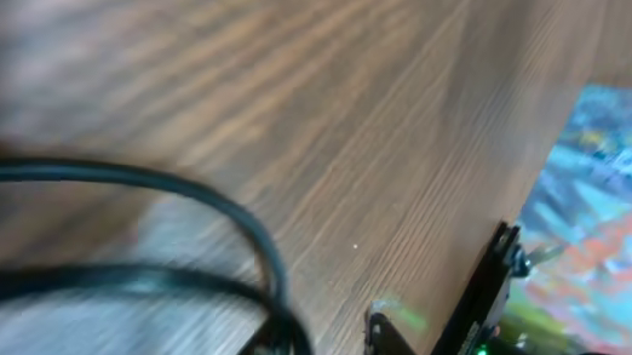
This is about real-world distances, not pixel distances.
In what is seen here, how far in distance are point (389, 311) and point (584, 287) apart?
3.476ft

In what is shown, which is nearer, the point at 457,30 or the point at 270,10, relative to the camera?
the point at 270,10

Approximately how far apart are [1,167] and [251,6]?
6.8 centimetres

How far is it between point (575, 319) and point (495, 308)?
1006 millimetres

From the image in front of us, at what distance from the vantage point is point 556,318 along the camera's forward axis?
1.184 m

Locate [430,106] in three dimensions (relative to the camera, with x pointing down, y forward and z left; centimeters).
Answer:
(-3.8, 20.8, -6.1)

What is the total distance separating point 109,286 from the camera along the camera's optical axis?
0.322ft

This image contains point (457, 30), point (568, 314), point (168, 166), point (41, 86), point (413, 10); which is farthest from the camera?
point (568, 314)

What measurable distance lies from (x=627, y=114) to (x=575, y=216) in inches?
11.93

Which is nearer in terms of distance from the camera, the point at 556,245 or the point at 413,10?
the point at 413,10

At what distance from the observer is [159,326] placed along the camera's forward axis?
0.369 ft

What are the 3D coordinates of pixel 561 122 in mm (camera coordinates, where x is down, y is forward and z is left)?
(-78, 549, -352)

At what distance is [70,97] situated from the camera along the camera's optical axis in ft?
0.266

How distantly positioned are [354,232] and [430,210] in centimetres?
8.9

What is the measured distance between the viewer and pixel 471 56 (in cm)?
23.3

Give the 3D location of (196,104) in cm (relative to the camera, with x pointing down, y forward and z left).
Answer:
(-1.9, 10.3, 3.1)

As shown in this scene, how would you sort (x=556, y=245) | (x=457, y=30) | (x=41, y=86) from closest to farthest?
(x=41, y=86)
(x=457, y=30)
(x=556, y=245)

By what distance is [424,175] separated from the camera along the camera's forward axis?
22.8 centimetres

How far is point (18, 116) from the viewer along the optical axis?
0.076m

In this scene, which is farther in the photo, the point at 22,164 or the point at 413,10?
the point at 413,10

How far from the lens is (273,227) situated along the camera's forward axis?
0.139 metres

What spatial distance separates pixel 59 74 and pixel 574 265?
1197 mm

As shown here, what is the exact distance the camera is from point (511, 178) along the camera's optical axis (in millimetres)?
406
